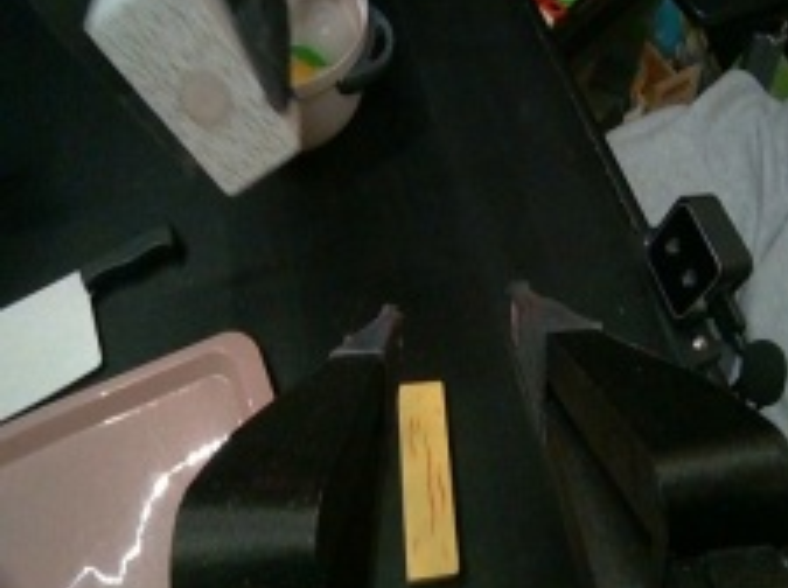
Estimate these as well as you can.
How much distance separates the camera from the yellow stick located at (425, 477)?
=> I'd say 283 millimeters.
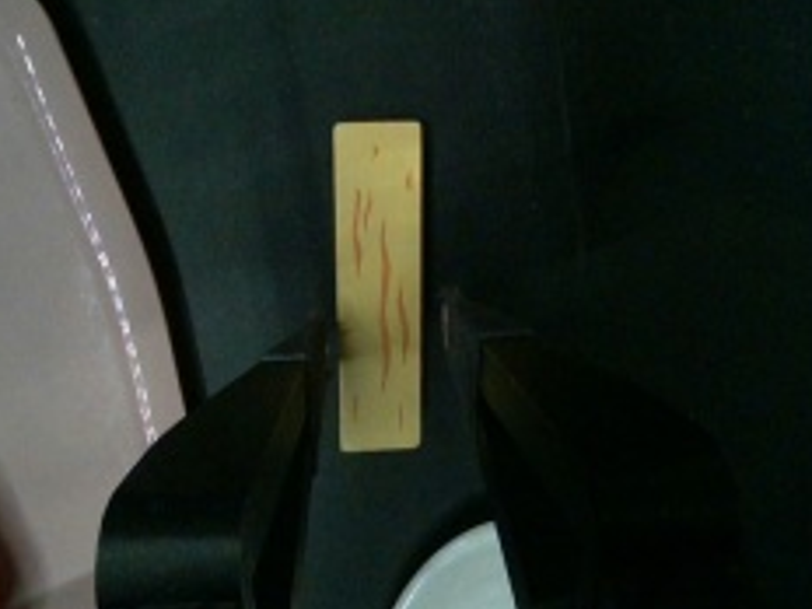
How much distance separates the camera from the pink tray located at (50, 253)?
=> I'd say 173 millimeters.
